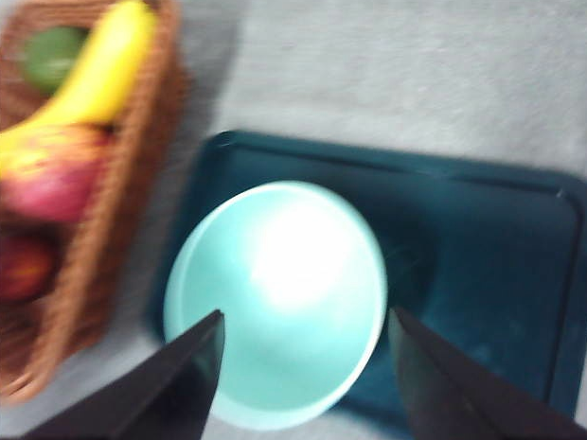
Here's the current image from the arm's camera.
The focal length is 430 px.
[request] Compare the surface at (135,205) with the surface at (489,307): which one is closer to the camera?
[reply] Comparing how far the surface at (135,205) and the surface at (489,307) are from the camera, the nearer is the surface at (489,307).
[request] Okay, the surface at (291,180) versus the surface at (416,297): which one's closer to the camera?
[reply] Of the two, the surface at (291,180) and the surface at (416,297), the one nearest the camera is the surface at (416,297).
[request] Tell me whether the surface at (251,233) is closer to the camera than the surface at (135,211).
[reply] Yes
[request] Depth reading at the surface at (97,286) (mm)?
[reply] The surface at (97,286) has a depth from the camera of 307 millimeters.
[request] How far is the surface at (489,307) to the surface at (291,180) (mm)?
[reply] Straight-line distance, the surface at (489,307) to the surface at (291,180): 149 millimeters.
